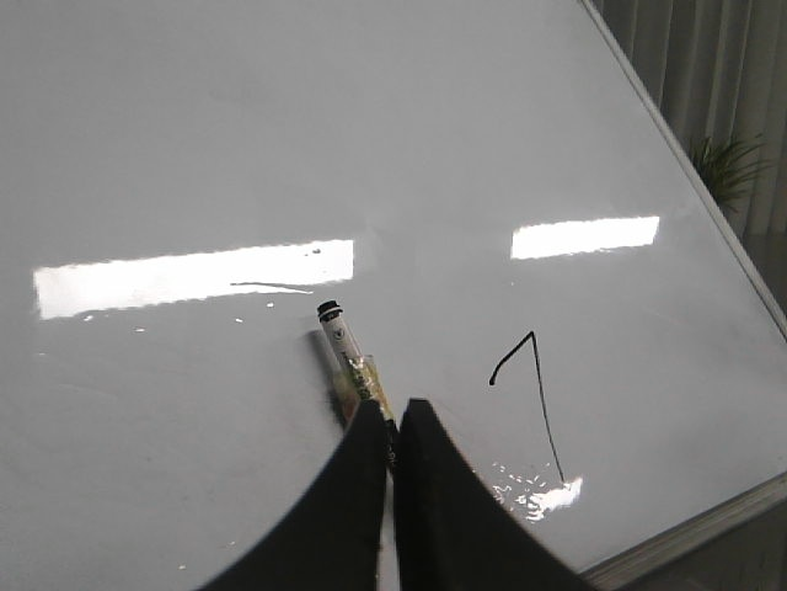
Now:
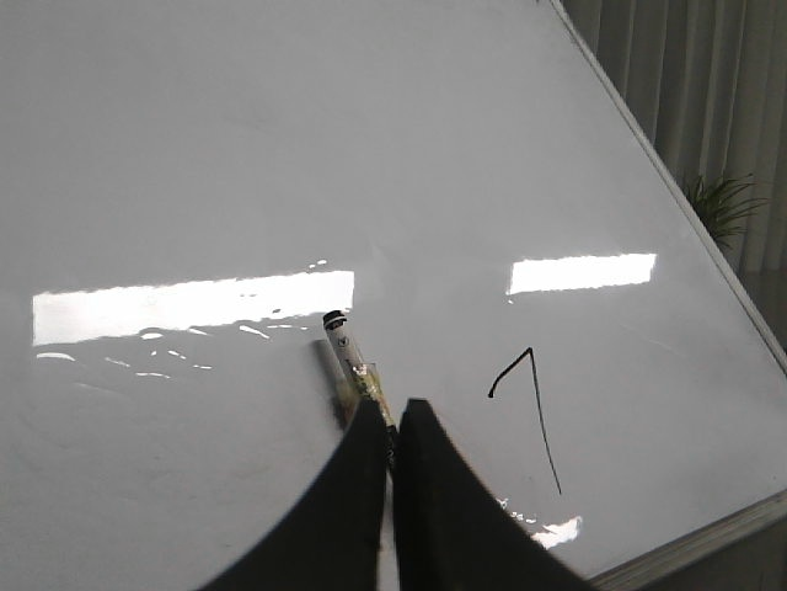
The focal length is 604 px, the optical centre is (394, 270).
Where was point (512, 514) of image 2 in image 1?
[513, 505]
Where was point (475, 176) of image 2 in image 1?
[475, 152]
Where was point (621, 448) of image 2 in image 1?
[625, 432]
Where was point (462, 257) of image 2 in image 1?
[462, 239]
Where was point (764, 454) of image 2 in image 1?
[769, 433]
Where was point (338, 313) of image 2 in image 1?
[333, 303]
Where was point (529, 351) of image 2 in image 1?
[531, 335]
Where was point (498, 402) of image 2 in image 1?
[499, 389]
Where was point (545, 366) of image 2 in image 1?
[546, 351]
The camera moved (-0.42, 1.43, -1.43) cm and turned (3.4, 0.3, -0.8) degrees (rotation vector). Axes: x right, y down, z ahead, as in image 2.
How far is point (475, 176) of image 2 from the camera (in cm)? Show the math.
In image 1: (475, 152)
Lens distortion: small
Corrected for the turn = (475, 152) rotated by (-3.4, -0.3, 0.8) degrees = (472, 190)
Parallax in y = 190 - 176 = 14 px
Pixels from centre = 190 - 270 = -80 px
Depth = (focal length * move down - pixels from centre * move ahead) / parallax = (604 * 1.43 - (-80) * (-1.43)) / 14 = (863.72 - 114.4) / 14 = 749.32 / 14 = 53.5 cm
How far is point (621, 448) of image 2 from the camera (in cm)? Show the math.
In image 1: (625, 432)
Lens distortion: small
Corrected for the turn = (625, 432) rotated by (-3.4, -0.3, 0.8) degrees = (623, 474)
Parallax in y = 474 - 448 = 26 px
Pixels from centre = 474 - 270 = 204 px
Depth = (focal length * move down - pixels from centre * move ahead) / parallax = (604 * 1.43 - 204 * (-1.43)) / 26 = (863.72 - (-291.72)) / 26 = 1155.44 / 26 = 44.4 cm
